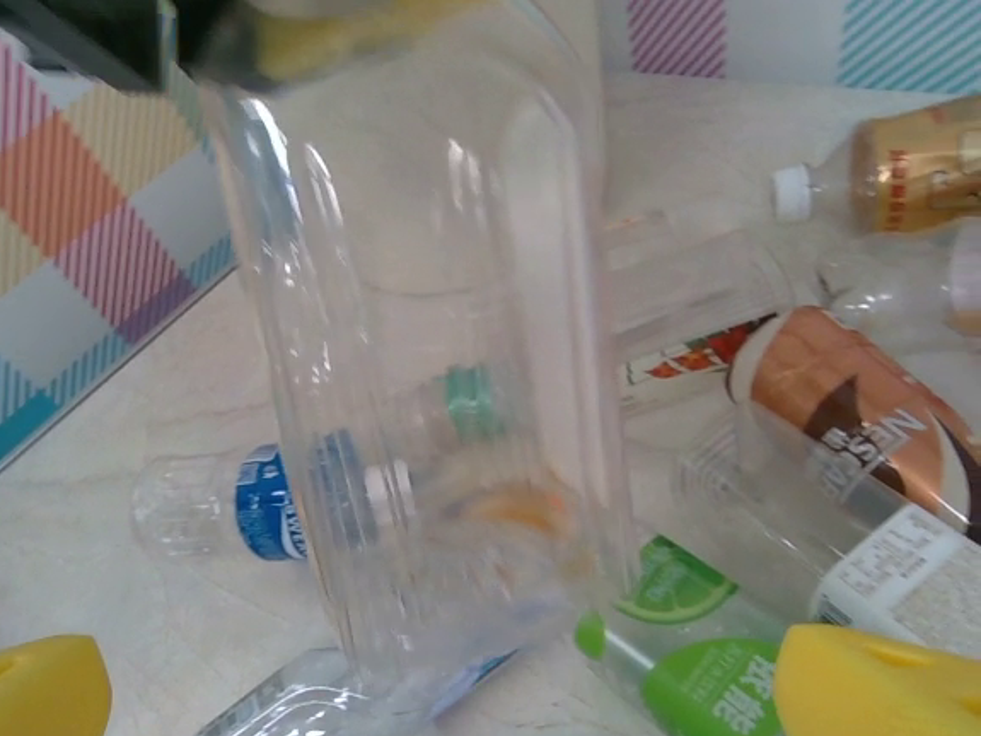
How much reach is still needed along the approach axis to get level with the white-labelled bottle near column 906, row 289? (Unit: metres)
0.228
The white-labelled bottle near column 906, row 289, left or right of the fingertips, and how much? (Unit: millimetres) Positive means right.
+215
